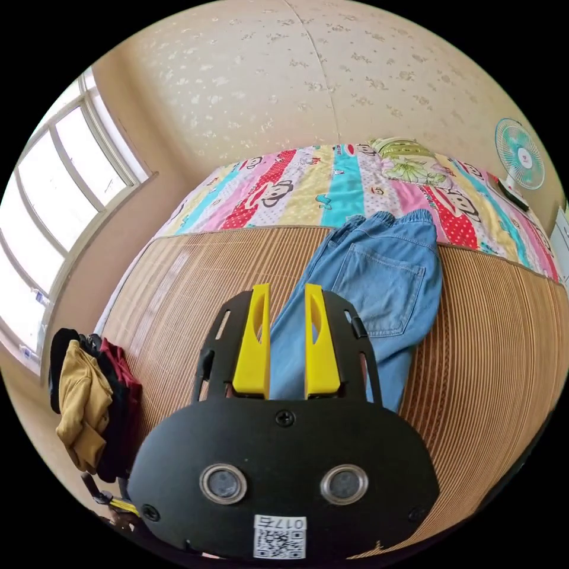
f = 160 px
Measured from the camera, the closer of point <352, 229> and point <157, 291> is point <352, 229>.
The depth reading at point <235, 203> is 23.3 inches.
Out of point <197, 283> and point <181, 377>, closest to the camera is point <181, 377>.
